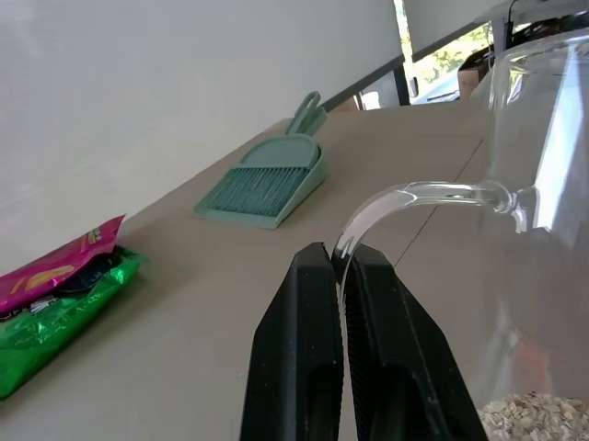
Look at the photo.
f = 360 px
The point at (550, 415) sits 13.1cm from the camera.
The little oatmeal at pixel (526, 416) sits 13.2cm from the camera.
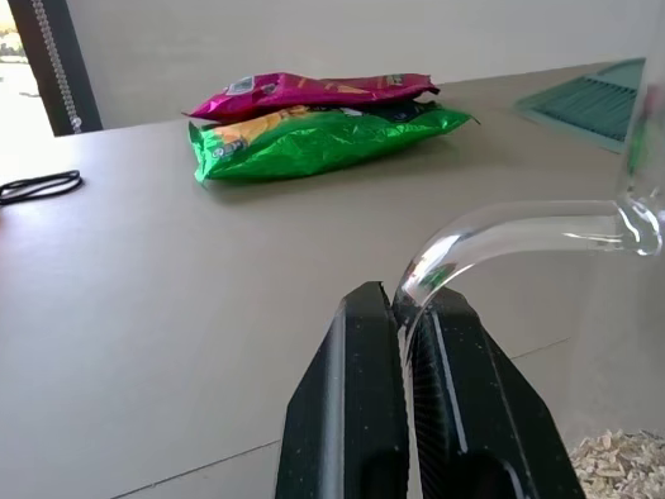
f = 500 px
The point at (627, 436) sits 14.1cm from the camera.
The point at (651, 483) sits 13.4cm from the camera.
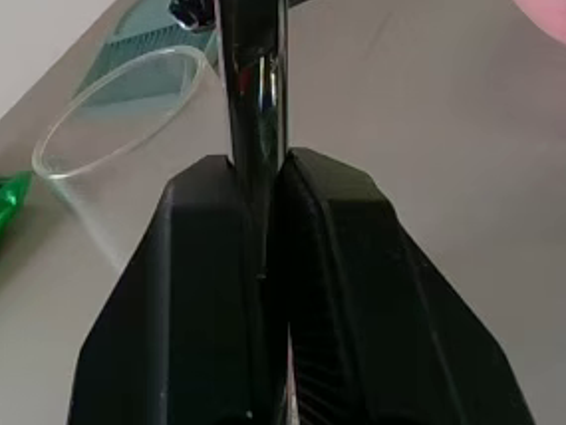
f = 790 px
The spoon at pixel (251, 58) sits 8.6cm from the camera.
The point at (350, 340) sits 6.6cm from the camera.
